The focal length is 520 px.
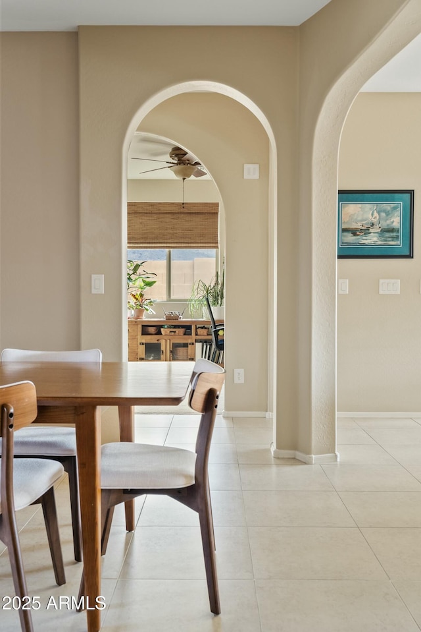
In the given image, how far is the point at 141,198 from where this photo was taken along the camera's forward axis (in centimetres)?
758

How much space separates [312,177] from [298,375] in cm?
123

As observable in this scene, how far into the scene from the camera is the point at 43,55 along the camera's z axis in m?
3.20

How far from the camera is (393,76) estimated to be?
3889 mm

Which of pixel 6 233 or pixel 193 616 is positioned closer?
pixel 193 616

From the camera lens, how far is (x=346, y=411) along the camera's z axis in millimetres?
4367

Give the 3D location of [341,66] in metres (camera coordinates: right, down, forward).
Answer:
(0.72, -1.37, 2.86)

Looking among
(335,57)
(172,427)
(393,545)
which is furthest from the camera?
(172,427)

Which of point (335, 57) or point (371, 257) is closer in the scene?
point (335, 57)

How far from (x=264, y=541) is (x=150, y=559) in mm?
485

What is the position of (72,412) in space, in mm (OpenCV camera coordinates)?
(-424, 298, 1594)

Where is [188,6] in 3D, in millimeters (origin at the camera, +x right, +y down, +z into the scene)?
(-125, -1745, 2930)

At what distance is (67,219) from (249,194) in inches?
66.6

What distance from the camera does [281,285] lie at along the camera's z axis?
3.29m

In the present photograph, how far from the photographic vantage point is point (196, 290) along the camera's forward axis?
7711 mm

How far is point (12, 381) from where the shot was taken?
6.13 ft

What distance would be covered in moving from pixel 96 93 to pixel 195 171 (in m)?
2.64

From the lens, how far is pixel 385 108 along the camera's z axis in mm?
4234

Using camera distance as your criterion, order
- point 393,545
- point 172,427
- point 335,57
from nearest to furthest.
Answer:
point 393,545 < point 335,57 < point 172,427

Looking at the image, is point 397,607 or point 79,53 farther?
point 79,53

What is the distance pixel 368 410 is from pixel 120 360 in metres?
2.29

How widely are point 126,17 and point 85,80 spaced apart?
1.40 feet

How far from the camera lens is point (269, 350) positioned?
14.3 ft
